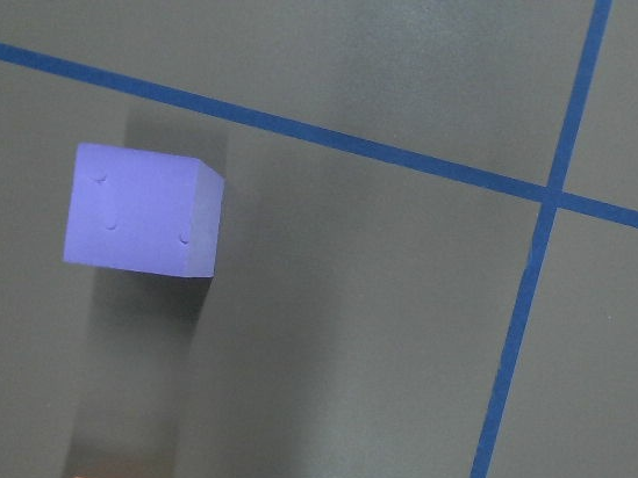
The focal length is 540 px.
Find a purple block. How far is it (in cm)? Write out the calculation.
Pixel: (144, 214)
Opposite edges: (71, 201), (219, 221)
Span in the image = √((219 - 71)² + (221 - 201)²) = 149 px
True span ≈ 7.8 cm
Distance from the camera = focal length × true span / span in the image = 540 × 7.8 / 149 = 28.3 cm
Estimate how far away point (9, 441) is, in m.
0.327
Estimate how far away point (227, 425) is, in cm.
33.0
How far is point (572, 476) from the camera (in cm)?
33.4
